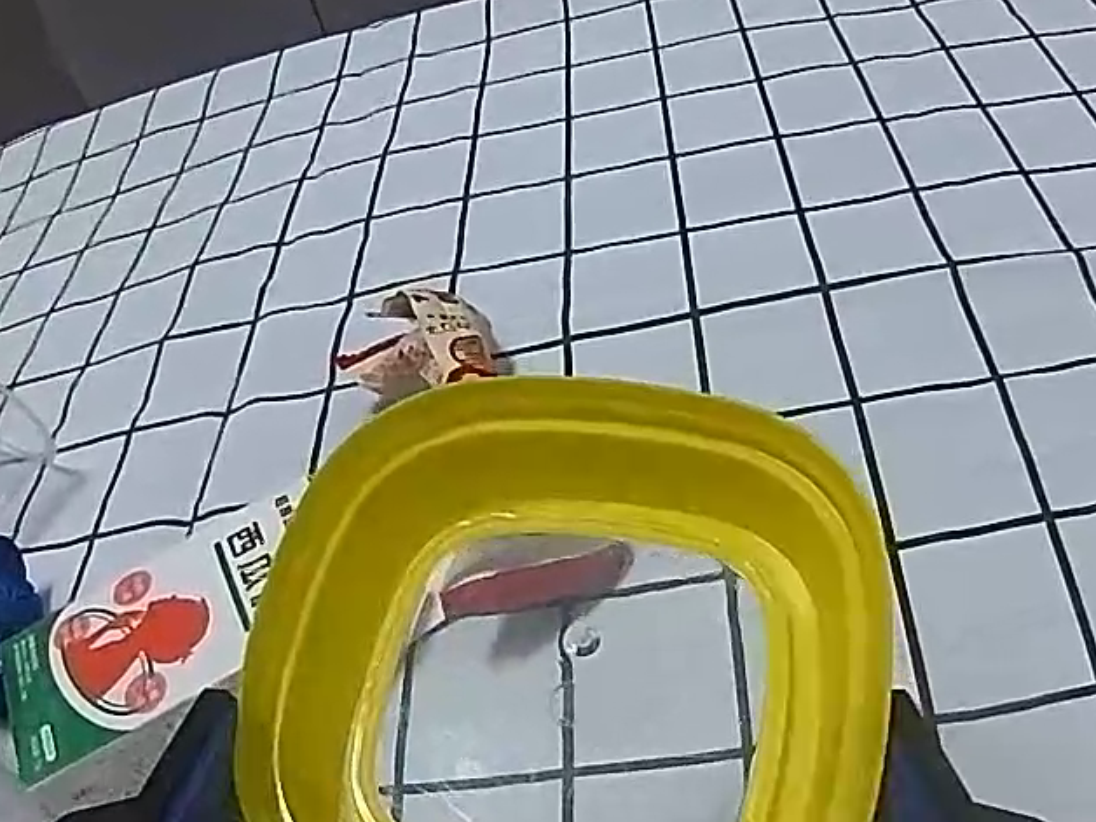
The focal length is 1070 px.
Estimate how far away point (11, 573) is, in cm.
29.0
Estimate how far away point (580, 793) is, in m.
0.22
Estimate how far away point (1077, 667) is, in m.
0.21
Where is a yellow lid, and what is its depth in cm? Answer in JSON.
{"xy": [609, 459], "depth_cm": 13.7}
